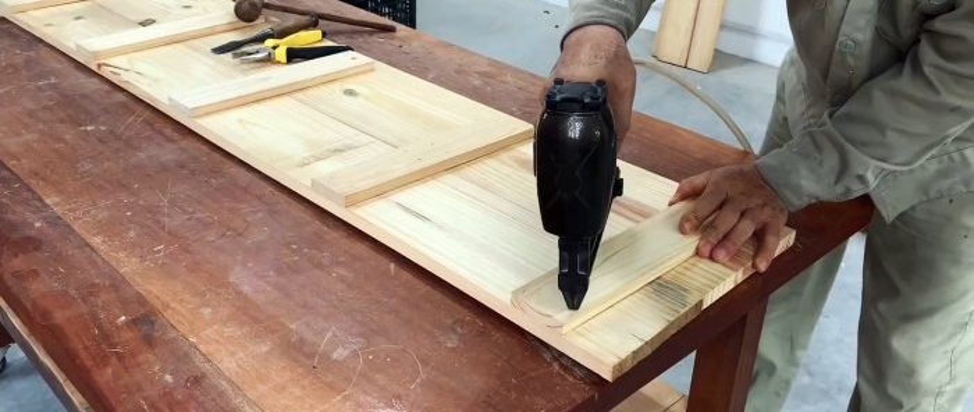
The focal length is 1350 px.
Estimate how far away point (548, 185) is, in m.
1.553
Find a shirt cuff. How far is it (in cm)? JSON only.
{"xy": [796, 174], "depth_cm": 181.4}
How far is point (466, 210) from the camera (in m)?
1.788
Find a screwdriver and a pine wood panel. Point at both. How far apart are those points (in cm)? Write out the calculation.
Screwdriver: pixel (270, 34), depth ≈ 233.4 cm
Pine wood panel: pixel (269, 84), depth ≈ 210.7 cm
Gap in the image plane ≈ 11.3 cm
Depth gap = 233.4 - 210.7 = 22.7 cm
Distance = √(gap in the image plane² + depth gap²) = √(11.3² + 22.7²) = 25.4 cm
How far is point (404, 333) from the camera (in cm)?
159.4
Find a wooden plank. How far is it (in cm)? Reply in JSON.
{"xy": [418, 160], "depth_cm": 187.5}
